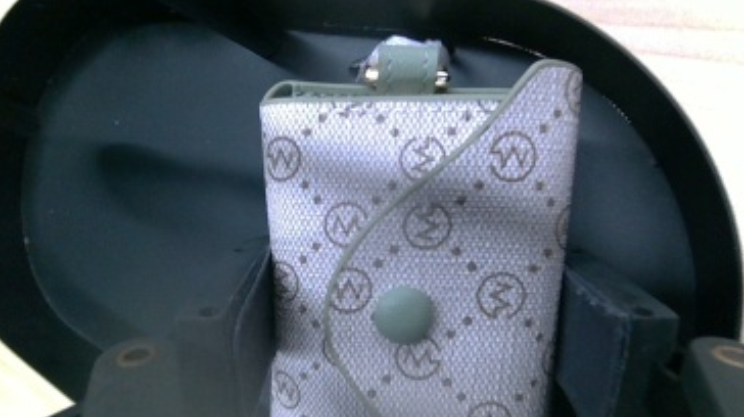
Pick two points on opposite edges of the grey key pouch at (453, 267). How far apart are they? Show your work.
Physical span ≈ 5.4 cm
Opposite edges: (274, 267), (563, 267)
Span in the image = 563 - 274 = 289 px
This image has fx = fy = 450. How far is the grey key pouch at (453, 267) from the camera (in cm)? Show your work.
Distance = focal length * physical span / span in the image = 450 * 5.4 / 289 = 8.4 cm
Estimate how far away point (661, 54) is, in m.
0.107
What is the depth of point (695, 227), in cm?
9.5
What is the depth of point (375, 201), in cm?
7.9
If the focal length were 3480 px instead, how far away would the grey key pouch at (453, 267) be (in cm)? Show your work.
Distance = focal length * physical span / span in the image = 3480 * 5.4 / 289 = 65.0 cm
